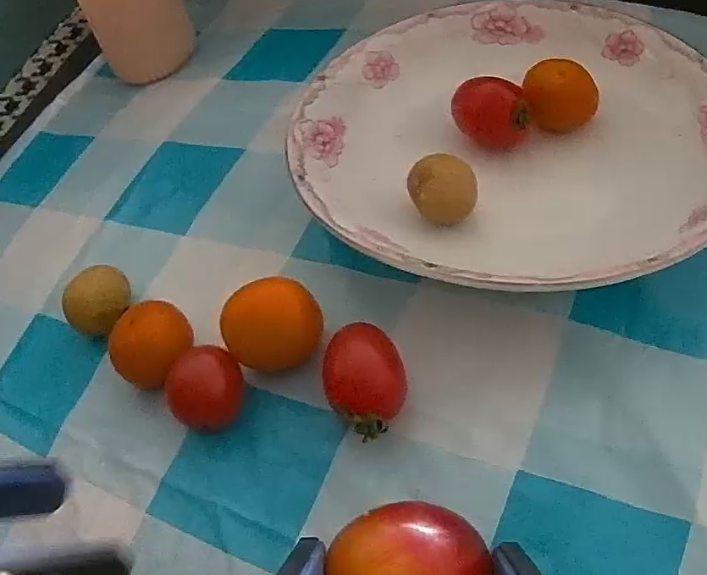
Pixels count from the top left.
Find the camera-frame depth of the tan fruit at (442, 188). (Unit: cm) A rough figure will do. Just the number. 22
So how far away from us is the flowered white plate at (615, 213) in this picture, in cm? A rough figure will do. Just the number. 22
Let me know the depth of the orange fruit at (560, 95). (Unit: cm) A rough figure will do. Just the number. 24
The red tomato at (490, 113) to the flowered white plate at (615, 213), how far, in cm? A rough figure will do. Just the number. 6
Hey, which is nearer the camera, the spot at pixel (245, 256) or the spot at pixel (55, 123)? spot at pixel (245, 256)
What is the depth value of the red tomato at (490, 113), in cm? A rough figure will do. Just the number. 24
